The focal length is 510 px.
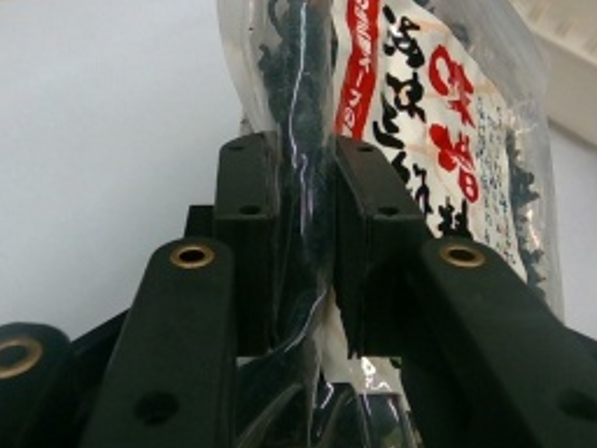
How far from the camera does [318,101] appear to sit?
105 mm

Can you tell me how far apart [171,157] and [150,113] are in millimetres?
34

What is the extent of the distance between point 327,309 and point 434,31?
10.1 centimetres

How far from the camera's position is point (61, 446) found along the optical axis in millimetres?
57

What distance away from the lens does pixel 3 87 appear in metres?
0.25

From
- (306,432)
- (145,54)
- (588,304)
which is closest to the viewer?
(306,432)

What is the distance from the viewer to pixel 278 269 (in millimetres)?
95

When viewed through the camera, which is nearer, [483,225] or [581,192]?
[483,225]

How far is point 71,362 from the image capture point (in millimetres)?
60

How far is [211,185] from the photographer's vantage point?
246mm

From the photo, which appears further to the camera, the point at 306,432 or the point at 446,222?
the point at 446,222

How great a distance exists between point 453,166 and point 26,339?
0.381 ft

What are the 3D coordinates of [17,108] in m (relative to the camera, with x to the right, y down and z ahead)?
(-0.144, -0.059, 0.247)

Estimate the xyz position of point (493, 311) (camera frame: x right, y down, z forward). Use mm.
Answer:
(25, 11, 66)

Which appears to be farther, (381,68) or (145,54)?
(145,54)

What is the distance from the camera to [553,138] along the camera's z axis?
1.094 ft

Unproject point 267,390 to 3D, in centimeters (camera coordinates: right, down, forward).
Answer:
(-0.6, 2.9, 8.9)

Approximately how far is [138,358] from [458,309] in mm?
40

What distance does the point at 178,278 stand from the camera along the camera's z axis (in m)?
0.07

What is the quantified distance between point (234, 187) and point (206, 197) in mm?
153

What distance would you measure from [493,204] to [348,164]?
7.4 cm

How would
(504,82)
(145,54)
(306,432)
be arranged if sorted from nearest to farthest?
(306,432)
(504,82)
(145,54)

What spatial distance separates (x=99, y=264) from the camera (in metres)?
0.21
